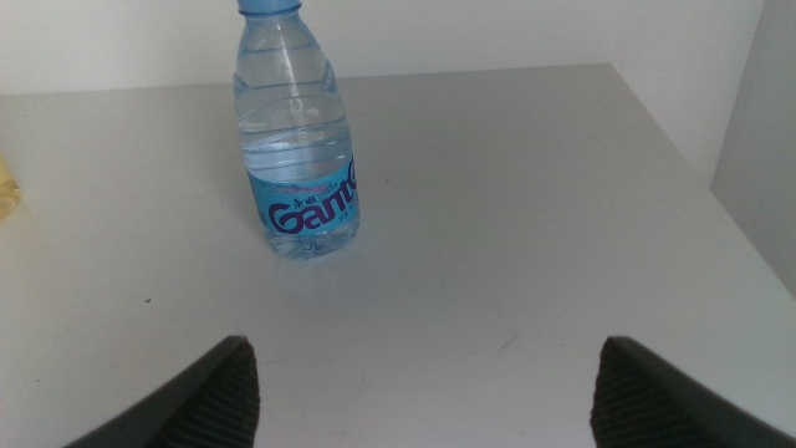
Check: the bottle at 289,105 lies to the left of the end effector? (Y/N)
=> Y.
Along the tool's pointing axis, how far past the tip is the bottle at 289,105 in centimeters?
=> 21.5
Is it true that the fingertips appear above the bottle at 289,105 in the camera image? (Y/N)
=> N.
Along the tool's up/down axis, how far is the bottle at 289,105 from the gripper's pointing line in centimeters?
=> up by 2.7
